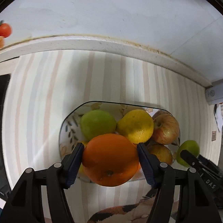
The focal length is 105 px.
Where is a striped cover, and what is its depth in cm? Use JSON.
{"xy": [43, 96], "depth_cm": 19.4}
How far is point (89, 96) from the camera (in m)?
0.217
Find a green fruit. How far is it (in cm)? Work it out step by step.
Location: (98, 124)
Edges: (81, 129), (114, 117)
Size in the image = sqrt((114 - 81)^2 + (129 - 117)^2) = 35 px
Real size: about 5.7 cm
Depth = focal length * real size / size in the image = 105 * 5.7 / 35 = 17.1 cm
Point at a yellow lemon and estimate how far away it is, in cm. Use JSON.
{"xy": [136, 126], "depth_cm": 16.2}
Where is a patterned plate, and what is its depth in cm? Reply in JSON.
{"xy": [68, 127], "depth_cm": 18.0}
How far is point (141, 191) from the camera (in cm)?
22.1
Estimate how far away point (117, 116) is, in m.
0.210
